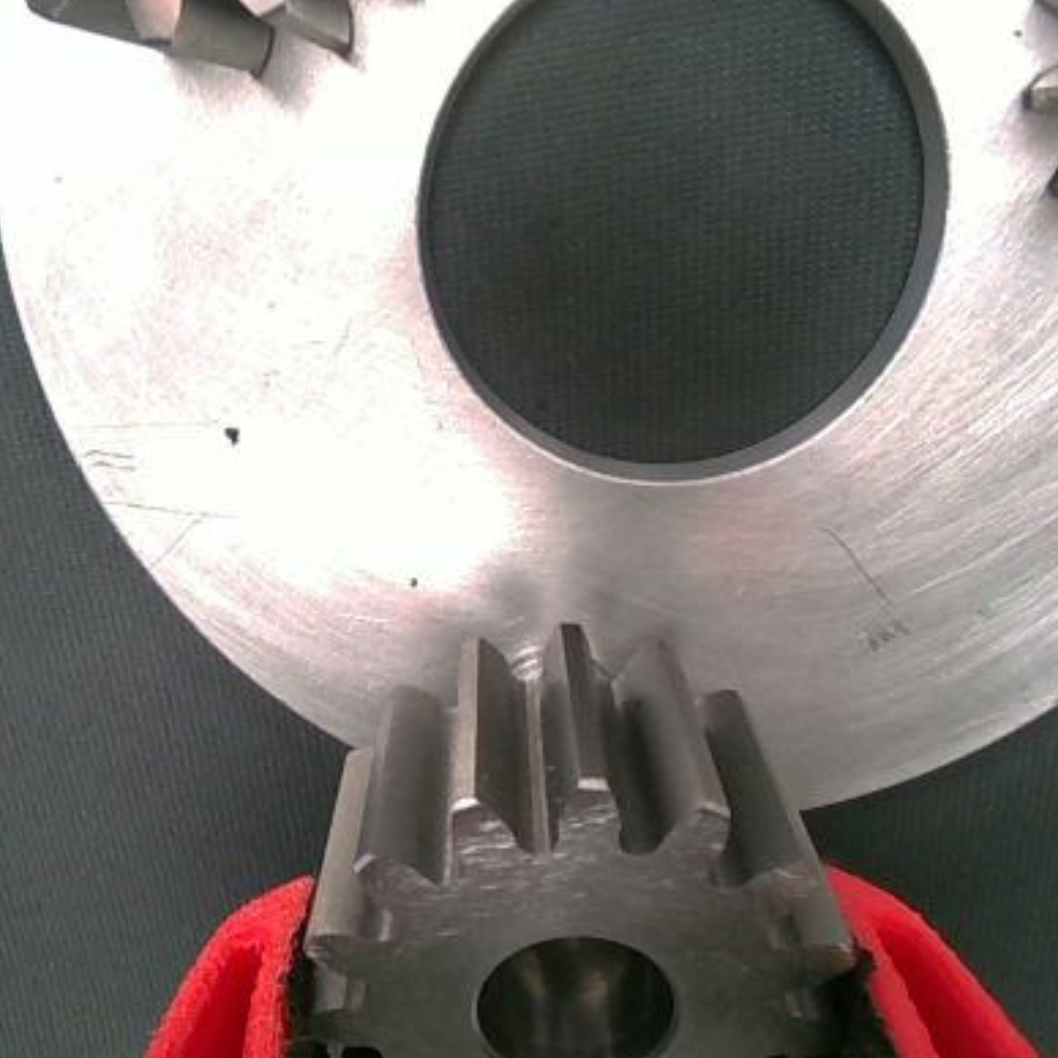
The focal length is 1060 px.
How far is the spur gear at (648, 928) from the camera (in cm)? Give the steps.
True size ≈ 4.0 cm
Endpoints: (328, 853), (838, 973)
Apparent size = √((838 - 328)² + (973 - 853)²) = 524 px
Distance from the camera = focal length × true size / apparent size = 1060 × 4.0 / 524 = 8.1 cm
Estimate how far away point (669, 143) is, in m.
0.102
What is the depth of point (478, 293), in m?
0.110
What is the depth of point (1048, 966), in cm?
14.0
